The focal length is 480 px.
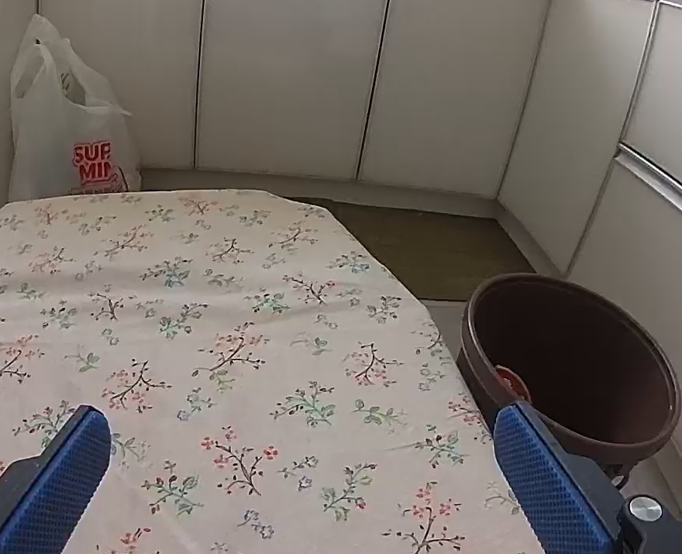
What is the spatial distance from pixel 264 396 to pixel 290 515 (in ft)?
0.355

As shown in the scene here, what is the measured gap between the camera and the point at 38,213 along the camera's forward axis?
53.6 cm

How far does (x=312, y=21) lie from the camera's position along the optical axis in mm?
953

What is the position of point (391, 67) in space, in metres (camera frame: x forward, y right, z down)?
(1.040, 0.125, -0.487)

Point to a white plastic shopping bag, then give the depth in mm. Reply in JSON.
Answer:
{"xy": [72, 129], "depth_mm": 809}

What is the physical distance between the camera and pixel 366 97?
1076 millimetres

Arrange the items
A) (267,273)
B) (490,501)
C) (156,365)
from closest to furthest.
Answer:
(490,501), (156,365), (267,273)

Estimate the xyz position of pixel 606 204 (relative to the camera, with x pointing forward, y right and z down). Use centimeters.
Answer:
(83.5, 52.7, -14.2)

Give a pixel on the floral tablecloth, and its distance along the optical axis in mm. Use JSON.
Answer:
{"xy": [156, 385], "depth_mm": 355}

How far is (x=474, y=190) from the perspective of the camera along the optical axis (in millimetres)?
1263

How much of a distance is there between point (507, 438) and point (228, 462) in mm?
255

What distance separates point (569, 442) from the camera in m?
0.339

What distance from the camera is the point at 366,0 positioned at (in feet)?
3.080

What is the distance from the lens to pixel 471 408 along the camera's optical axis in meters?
0.394

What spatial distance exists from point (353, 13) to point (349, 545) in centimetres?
101.9

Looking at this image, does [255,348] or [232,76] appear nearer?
[255,348]

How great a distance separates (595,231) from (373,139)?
0.569 metres

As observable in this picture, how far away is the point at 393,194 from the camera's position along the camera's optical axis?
1250 mm

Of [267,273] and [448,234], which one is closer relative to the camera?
[267,273]
